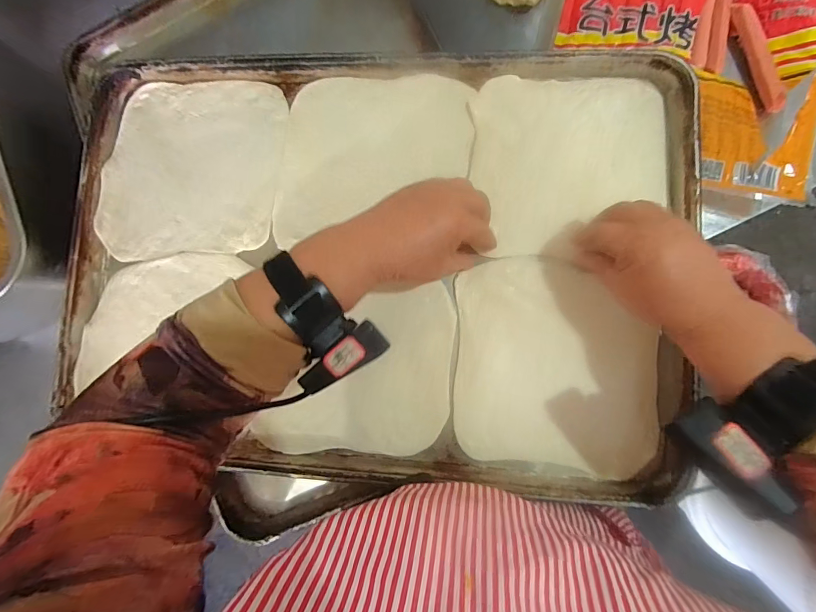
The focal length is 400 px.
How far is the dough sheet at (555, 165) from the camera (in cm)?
38.1
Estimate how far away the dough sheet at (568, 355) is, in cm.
36.5
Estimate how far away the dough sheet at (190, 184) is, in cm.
42.2
